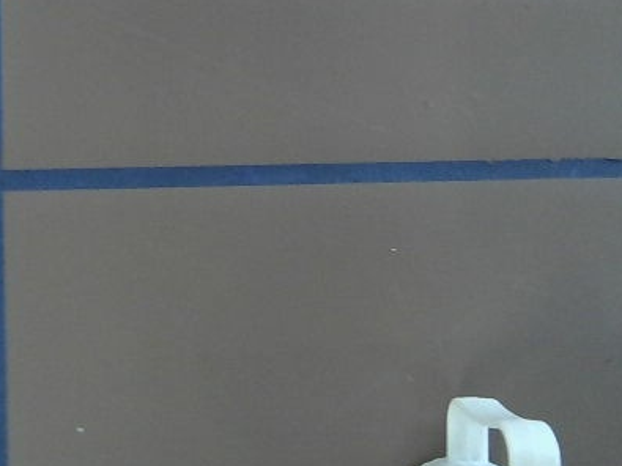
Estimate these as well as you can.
Operator: Looking at this photo, what's the depth of pixel x=145, y=192? Answer in cm. Roughly is fine. Format: JSON
Robot: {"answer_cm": 36}
Operator: how far away is pixel x=299, y=384 from the camera in this shot
Answer in cm. Roughly is fine. Format: JSON
Robot: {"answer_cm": 36}
Operator: Depth of pixel x=529, y=65 from the viewer? Answer in cm. Roughly is fine. Format: JSON
Robot: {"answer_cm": 37}
